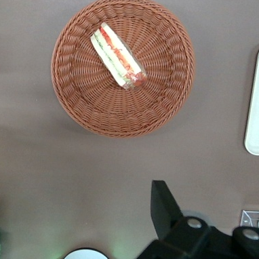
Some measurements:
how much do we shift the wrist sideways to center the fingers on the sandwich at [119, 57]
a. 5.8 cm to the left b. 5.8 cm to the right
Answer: b
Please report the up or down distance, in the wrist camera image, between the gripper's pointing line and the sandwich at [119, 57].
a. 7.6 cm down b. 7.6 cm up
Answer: b
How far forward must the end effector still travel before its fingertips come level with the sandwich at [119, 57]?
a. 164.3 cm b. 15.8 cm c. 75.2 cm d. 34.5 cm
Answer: d
